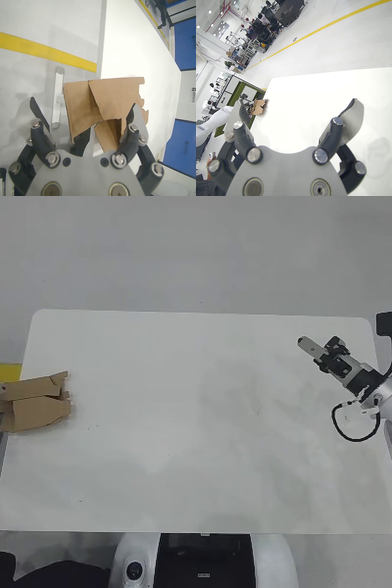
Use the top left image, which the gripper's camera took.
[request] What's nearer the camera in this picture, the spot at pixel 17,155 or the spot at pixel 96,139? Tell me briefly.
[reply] The spot at pixel 96,139 is closest.
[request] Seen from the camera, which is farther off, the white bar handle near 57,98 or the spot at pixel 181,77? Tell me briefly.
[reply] The spot at pixel 181,77, it's more distant.
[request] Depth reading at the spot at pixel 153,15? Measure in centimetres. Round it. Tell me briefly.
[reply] 196 centimeters.
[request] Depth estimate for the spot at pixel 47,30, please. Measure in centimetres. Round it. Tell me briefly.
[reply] About 61 centimeters.
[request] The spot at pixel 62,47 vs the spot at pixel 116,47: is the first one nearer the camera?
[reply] No.
